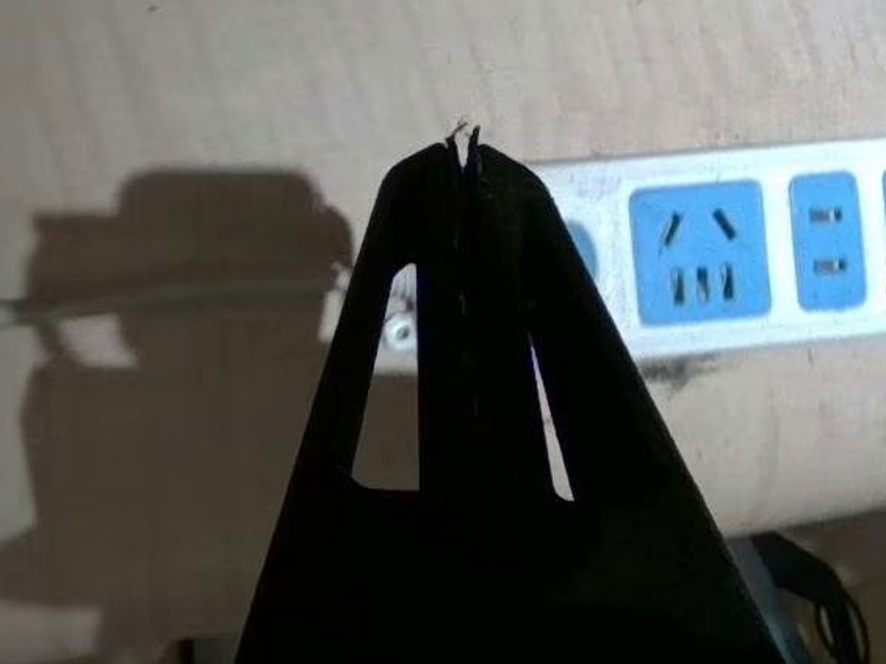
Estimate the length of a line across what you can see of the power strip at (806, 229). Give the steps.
True span ≈ 5.7 cm
Edges: (800, 147), (815, 340)
Span in the image = √((815 - 800)² + (340 - 147)²) = 194 px
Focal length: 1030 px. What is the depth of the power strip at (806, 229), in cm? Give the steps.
Depth = focal length × true span / span in the image = 1030 × 5.7 / 194 = 30.3 cm
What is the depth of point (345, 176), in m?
0.295
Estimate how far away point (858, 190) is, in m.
0.301
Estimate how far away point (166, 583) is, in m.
0.289
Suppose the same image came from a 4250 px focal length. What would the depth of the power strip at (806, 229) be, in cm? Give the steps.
Depth = focal length × true span / span in the image = 4250 × 5.7 / 194 = 124.9 cm
